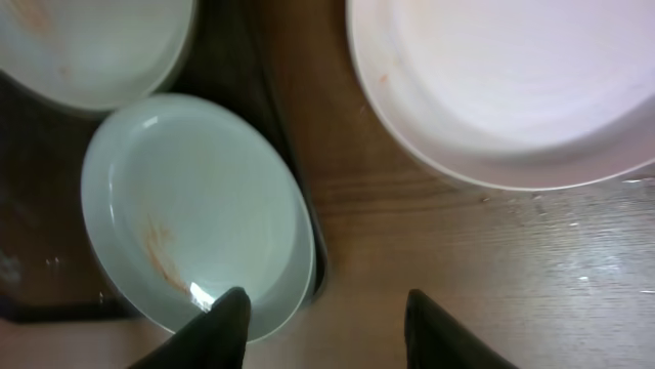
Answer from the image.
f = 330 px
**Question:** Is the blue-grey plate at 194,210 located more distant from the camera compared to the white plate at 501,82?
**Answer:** yes

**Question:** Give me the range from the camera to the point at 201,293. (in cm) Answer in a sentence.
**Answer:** Along the camera's viewing axis, the point at 201,293 is 27.6 cm out.

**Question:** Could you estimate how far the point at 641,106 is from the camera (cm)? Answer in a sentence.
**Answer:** The distance between the lens and the point at 641,106 is 16.3 cm.

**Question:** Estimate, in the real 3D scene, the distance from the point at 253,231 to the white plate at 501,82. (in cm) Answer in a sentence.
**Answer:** Measured in 3D, the distance from the point at 253,231 to the white plate at 501,82 is 18.6 cm.

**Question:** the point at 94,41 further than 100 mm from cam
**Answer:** yes

